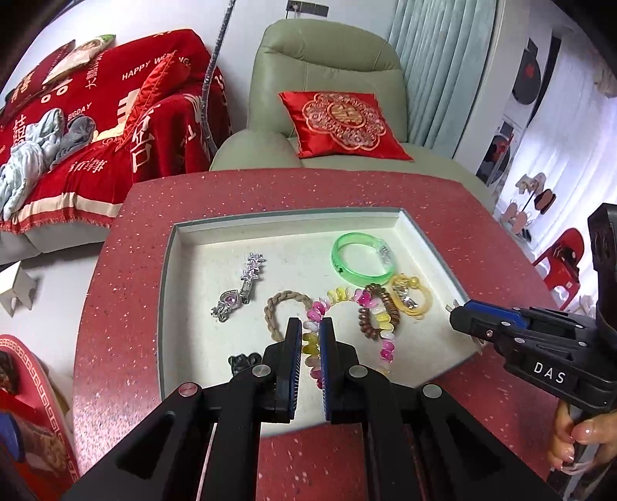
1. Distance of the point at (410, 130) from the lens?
106.5 cm
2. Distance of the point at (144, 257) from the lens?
23.5 cm
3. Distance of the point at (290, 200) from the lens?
34.1 cm
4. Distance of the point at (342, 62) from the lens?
79.5 cm
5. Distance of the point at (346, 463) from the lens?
13.5 cm
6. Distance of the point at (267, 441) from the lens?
14.1 cm
